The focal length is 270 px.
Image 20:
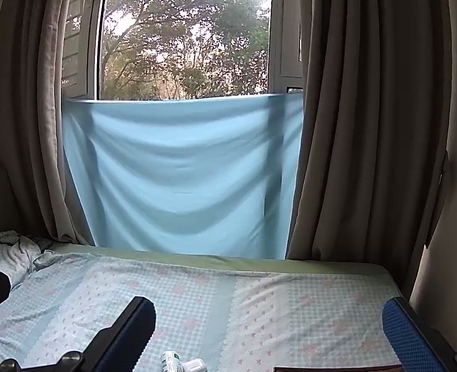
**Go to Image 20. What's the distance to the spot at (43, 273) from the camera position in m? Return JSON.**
{"value_m": 0.930}

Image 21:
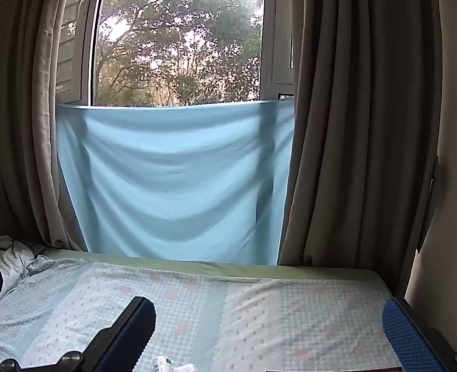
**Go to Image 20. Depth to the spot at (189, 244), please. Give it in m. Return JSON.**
{"value_m": 1.314}

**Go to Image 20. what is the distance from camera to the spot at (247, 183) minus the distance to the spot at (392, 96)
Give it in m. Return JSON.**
{"value_m": 0.406}

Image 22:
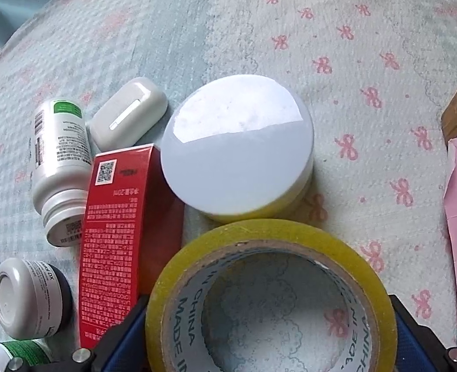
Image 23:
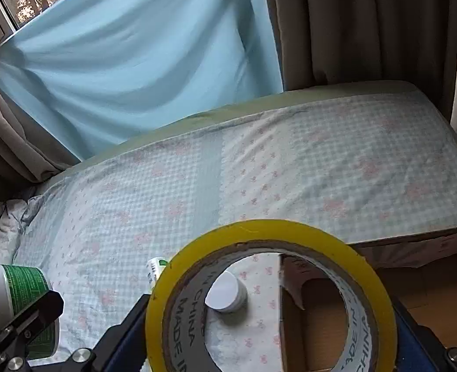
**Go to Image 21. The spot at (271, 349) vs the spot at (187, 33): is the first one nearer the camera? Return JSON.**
{"value": true}

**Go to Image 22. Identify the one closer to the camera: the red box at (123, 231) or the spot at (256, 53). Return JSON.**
{"value": "red box at (123, 231)"}

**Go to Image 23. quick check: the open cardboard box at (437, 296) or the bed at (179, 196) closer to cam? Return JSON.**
{"value": "open cardboard box"}

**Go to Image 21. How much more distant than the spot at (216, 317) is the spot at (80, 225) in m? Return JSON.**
{"value_m": 0.596}

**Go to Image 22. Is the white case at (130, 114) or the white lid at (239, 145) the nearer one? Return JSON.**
{"value": "white lid"}

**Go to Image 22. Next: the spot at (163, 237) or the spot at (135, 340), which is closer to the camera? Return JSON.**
{"value": "spot at (135, 340)"}

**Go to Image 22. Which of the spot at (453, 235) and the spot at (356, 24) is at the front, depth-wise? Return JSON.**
{"value": "spot at (453, 235)"}

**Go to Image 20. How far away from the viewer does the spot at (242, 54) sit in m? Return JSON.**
{"value_m": 1.064}

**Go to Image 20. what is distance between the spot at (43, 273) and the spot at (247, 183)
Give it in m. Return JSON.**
{"value_m": 1.014}

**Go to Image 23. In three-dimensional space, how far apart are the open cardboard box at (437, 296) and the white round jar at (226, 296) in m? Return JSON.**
{"value_m": 0.352}

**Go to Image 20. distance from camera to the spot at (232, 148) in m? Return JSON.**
{"value_m": 1.146}

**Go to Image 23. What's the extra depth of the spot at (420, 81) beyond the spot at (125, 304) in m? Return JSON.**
{"value_m": 0.139}

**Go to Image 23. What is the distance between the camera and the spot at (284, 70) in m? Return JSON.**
{"value_m": 0.765}

